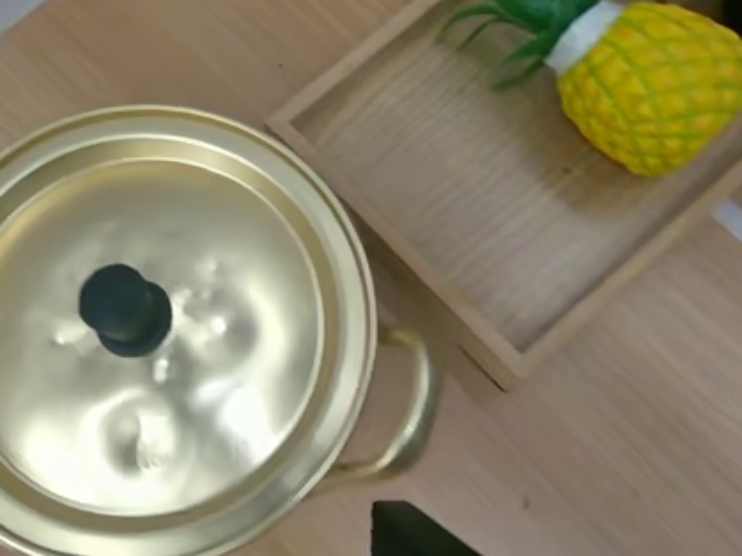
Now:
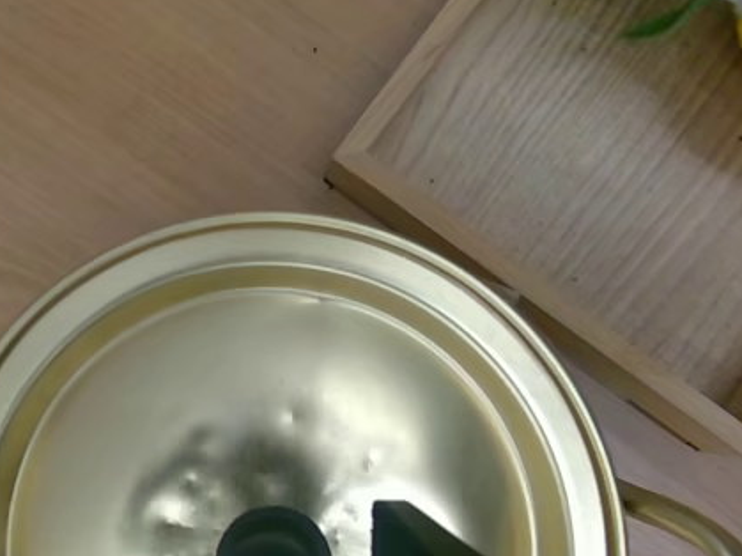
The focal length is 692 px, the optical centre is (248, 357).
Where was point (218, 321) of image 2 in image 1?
[143, 169]
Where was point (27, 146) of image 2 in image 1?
[67, 91]
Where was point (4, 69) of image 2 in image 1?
[66, 41]
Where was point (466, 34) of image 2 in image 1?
[381, 68]
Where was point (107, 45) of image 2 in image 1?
[139, 38]
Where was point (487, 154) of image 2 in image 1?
[380, 147]
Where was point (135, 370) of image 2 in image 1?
[82, 189]
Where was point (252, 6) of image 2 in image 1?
[243, 31]
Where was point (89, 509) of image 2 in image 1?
[27, 268]
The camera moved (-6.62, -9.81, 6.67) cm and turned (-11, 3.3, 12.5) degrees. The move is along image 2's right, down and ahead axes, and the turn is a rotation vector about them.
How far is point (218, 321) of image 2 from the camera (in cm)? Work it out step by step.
In image 1: (143, 169)
Lens distortion: small
Without the rotation = (143, 169) rotated by (11, -3.3, -12.5) degrees = (36, 49)
Disparity in y = 49 - 321 = -272 px
Pixels from centre = 49 - 357 = -308 px
Depth = (focal length * move down - pixels from centre * move ahead) / disparity = (692 * (-9.81) - (-308) * 6.67) / (-272) = (-6788.52 - (-2054.36)) / (-272) = -4734.16 / (-272) = 17.4 cm
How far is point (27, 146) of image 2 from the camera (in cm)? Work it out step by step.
In image 1: (67, 91)
Lens distortion: small
Without the rotation = (67, 91) rotated by (11, -3.3, -12.5) degrees = (-71, -24)
Disparity in y = -24 - 146 = -170 px
Pixels from centre = -24 - 357 = -381 px
Depth = (focal length * move down - pixels from centre * move ahead) / disparity = (692 * (-9.81) - (-381) * 6.67) / (-170) = (-6788.52 - (-2541.27)) / (-170) = -4247.25 / (-170) = 25.0 cm
